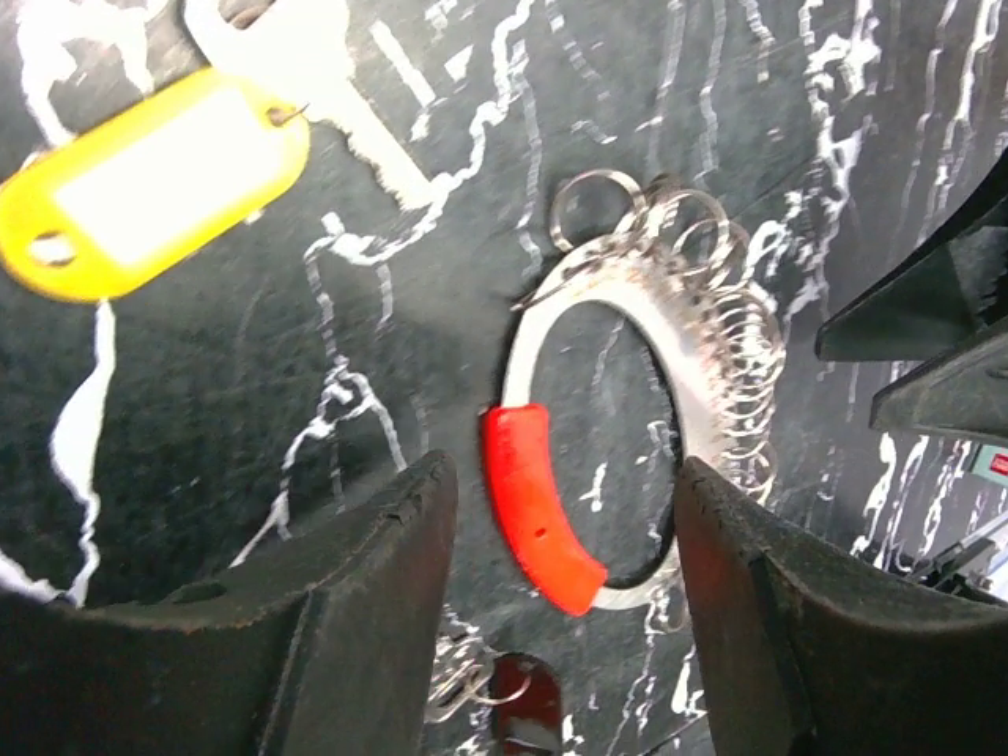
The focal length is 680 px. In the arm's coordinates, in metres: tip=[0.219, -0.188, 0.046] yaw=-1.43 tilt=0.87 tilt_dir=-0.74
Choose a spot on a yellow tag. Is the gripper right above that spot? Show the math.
Yellow tag: pixel (147, 188)
Where the gripper would land: (488, 426)
Error right in the picture ≈ -0.064 m
Error up in the picture ≈ 0.062 m
Picture right, in the arm's axes = (cos(yaw), sin(yaw)) = (cos(-1.43), sin(-1.43)) = (0.140, -0.990)
Picture up, in the arm's axes = (-sin(yaw), cos(yaw)) = (0.990, 0.140)
Move = error right × picture right + error up × picture up = -0.064 × (0.140, -0.990) + 0.062 × (0.990, 0.140) = (0.052, 0.072) m
New position = tip + move = (0.219, -0.188) + (0.052, 0.072) = (0.271, -0.116) m
Distance to move = √(0.052² + 0.072²) = 0.089 m
Lined up (within 0.02 m)? 0.089 ≥ 0.02, so no
